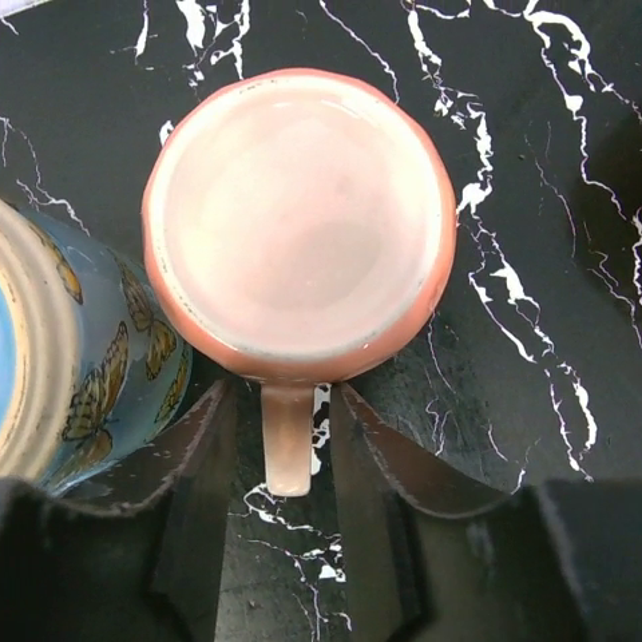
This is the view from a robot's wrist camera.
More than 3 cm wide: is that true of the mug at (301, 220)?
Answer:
Yes
